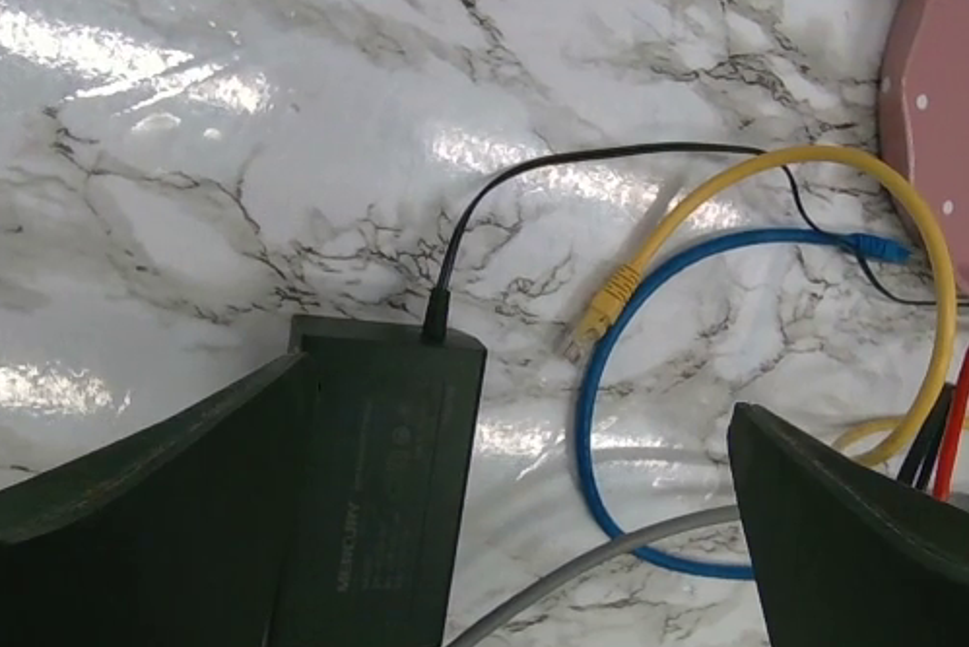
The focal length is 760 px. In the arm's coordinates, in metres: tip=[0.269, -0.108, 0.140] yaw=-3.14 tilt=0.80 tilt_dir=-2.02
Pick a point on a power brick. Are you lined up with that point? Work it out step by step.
Power brick: pixel (377, 490)
Where the gripper would land, going straight down: (404, 339)
Offset right in the image ≈ -0.010 m
Offset up in the image ≈ -0.047 m
Image right, in the arm's axes = (cos(yaw), sin(yaw)) = (cos(-3.14), sin(-3.14)) = (-1.000, -0.002)
Image up, in the arm's axes = (-sin(yaw), cos(yaw)) = (0.002, -1.000)
Move = offset right · image right + offset up · image up = -0.010 · (-1.000, -0.002) + (-0.047) · (0.002, -1.000) = (0.010, 0.047) m
Target = tip + move = (0.269, -0.108) + (0.010, 0.047) = (0.279, -0.061) m
Distance to move = √(0.010² + 0.047²) = 0.048 m
Lined up (within 0.02 m)? 0.048 ≥ 0.02, so no
